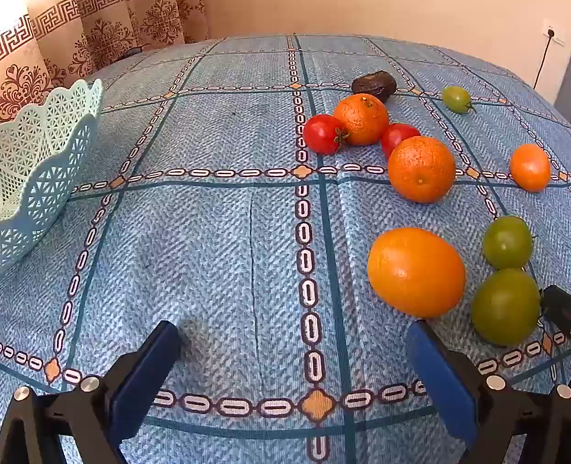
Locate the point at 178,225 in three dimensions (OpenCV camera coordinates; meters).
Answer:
(-0.057, -0.004, 0.144)

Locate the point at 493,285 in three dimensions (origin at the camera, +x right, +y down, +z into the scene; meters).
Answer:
(0.086, 0.021, 0.093)

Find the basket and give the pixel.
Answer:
(14, 202)

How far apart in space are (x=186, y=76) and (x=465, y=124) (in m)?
0.292

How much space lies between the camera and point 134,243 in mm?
136

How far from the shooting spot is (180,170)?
169 millimetres

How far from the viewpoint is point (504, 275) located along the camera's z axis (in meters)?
0.092

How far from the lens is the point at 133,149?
19.1 cm

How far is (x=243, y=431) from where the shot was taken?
0.085m

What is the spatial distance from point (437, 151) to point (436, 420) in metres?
0.127

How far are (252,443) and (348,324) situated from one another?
0.062 m

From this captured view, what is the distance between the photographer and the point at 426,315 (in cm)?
9.8

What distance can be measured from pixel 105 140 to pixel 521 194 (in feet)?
1.123

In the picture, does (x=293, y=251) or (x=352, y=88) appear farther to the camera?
(x=352, y=88)

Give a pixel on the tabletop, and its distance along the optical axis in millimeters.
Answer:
[211,266], 131 millimeters

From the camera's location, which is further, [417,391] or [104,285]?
[104,285]

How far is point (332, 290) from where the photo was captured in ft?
0.396

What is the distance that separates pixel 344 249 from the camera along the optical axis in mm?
134

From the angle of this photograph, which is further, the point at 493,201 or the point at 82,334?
the point at 493,201
